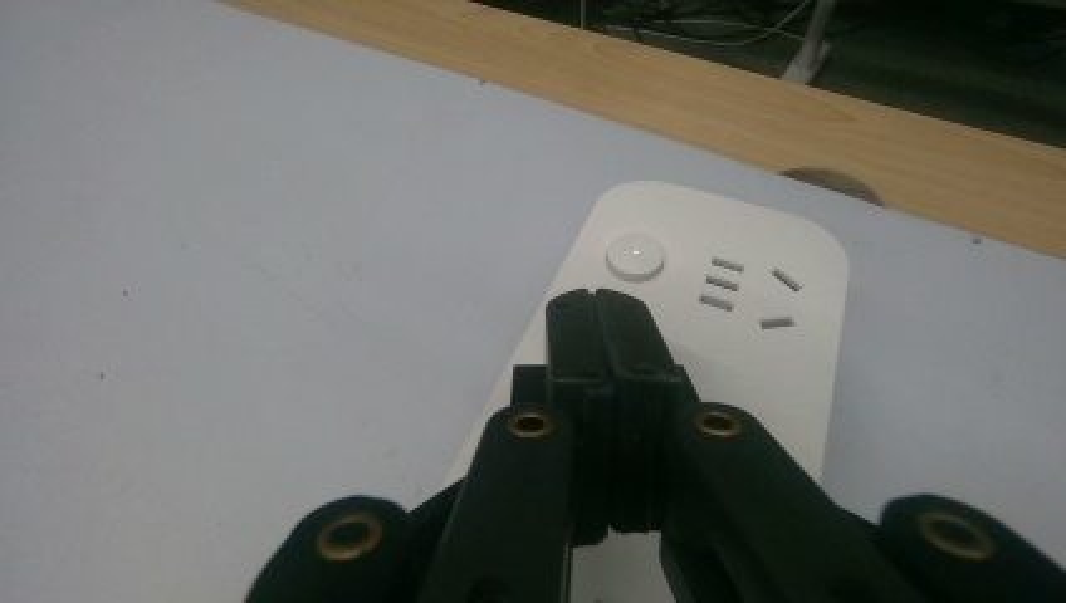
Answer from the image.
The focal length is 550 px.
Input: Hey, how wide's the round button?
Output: Roughly 0.6 inches
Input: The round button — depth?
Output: Roughly 5.5 inches
